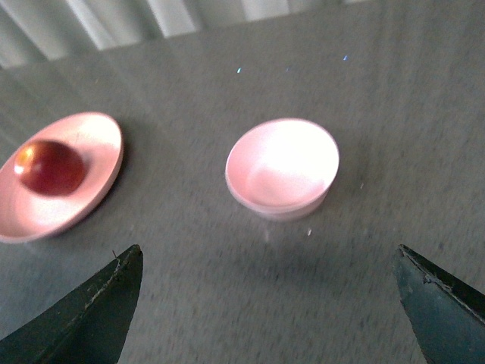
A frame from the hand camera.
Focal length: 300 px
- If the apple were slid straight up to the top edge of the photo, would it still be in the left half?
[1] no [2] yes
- [2] yes
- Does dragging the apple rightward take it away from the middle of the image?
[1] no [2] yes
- [1] no
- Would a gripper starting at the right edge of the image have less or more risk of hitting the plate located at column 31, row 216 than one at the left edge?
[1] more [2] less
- [2] less
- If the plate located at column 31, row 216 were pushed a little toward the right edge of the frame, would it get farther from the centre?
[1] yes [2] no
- [2] no
